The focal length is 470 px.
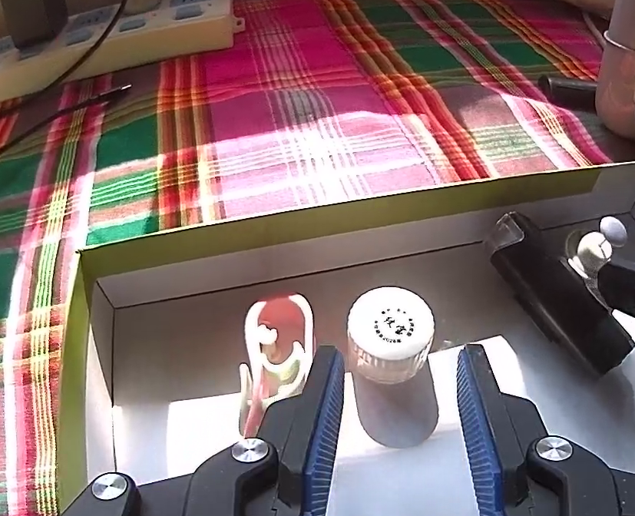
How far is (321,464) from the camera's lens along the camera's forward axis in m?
0.08

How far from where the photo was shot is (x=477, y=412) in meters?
0.09

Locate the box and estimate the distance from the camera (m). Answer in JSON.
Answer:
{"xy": [154, 282], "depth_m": 0.166}

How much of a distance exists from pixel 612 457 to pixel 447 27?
0.32m

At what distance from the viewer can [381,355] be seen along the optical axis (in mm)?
139

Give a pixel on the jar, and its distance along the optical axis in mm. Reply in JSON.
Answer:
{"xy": [391, 341], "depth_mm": 142}

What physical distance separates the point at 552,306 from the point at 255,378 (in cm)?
10.1

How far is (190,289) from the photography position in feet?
0.56

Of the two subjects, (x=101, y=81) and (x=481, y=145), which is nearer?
(x=481, y=145)

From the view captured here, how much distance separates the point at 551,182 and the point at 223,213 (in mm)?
137

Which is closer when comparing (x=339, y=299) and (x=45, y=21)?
(x=339, y=299)

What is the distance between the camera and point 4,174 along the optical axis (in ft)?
0.76

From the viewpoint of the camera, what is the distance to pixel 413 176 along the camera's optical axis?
0.21 meters

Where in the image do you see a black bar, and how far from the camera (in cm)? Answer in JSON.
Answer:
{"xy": [561, 312], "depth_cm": 14.6}

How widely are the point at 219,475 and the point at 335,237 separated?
0.11m

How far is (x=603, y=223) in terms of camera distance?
0.15 metres

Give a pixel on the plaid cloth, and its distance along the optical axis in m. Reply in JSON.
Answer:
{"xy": [285, 117], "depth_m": 0.245}

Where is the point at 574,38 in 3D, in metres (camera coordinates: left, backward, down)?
(-0.211, -0.326, -0.188)

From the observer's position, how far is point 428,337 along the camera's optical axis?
0.14m

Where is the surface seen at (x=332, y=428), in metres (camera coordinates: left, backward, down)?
(-0.002, -0.096, 0.036)

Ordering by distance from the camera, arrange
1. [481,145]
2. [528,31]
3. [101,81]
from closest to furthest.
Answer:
[481,145] < [101,81] < [528,31]

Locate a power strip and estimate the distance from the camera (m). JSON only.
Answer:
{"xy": [150, 39], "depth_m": 0.283}
